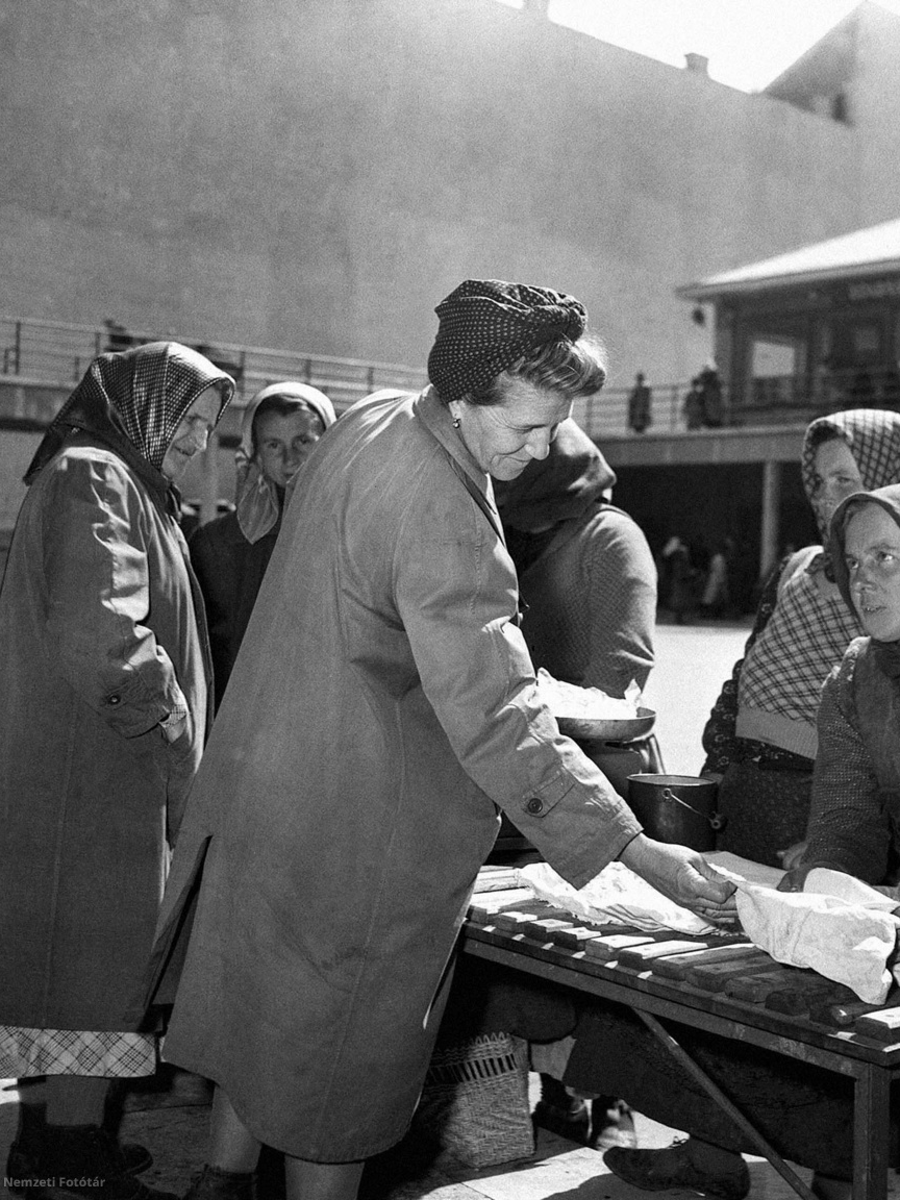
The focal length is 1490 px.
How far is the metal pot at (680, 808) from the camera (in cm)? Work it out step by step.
Edge pixels: (628, 800), (717, 800)
Physical span ≈ 17.2 cm
Apparent span = 717 - 628 = 89 px
Depth = focal length * physical span / apparent span = 1490 * 17.2 / 89 = 288.0 cm
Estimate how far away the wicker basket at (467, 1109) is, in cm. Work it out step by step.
Edge pixels: (478, 1036), (477, 1169)
Physical span ≈ 30.0 cm
Apparent span = sqrt((478 - 477)^2 + (1169 - 1036)^2) = 133 px
Depth = focal length * physical span / apparent span = 1490 * 30.0 / 133 = 336.1 cm
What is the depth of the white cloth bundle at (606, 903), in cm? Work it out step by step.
Edge pixels: (519, 872), (715, 930)
Physical span ≈ 36.1 cm
Apparent span = sqrt((715 - 519)^2 + (930 - 872)^2) = 204 px
Depth = focal length * physical span / apparent span = 1490 * 36.1 / 204 = 263.7 cm
